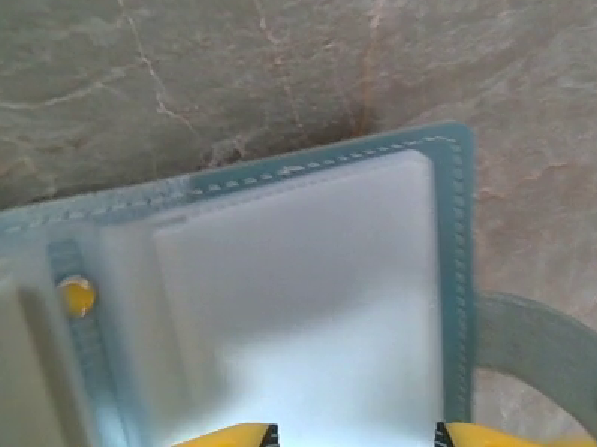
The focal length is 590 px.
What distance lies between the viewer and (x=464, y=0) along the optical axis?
13.0 cm

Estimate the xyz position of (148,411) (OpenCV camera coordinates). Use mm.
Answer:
(-26, 33, 103)

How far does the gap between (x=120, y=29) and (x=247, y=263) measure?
43 mm

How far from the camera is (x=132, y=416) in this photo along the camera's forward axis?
0.335 ft

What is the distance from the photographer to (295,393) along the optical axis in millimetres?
118

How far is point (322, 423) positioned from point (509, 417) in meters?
0.087

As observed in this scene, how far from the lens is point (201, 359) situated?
10.5 centimetres

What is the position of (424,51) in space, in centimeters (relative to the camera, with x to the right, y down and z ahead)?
(2.8, -3.8, 12.7)

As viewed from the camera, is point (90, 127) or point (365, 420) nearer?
point (90, 127)

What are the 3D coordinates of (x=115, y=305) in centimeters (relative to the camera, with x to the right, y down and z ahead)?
(-2.9, 1.3, 9.6)

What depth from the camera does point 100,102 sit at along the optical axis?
0.094m

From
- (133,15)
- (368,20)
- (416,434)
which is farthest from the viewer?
(416,434)

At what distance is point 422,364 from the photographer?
136mm

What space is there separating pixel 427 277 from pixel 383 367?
0.073 ft

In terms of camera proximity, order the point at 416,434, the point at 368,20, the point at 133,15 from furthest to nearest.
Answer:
the point at 416,434
the point at 368,20
the point at 133,15

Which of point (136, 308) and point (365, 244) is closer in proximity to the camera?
point (136, 308)

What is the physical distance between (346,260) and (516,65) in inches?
2.81

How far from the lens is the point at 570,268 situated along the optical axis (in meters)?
0.181

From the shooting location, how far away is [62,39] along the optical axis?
0.293 feet

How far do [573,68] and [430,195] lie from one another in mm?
69

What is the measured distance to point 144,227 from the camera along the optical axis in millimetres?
96

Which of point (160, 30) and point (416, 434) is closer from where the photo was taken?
point (160, 30)

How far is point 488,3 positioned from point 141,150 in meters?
0.088
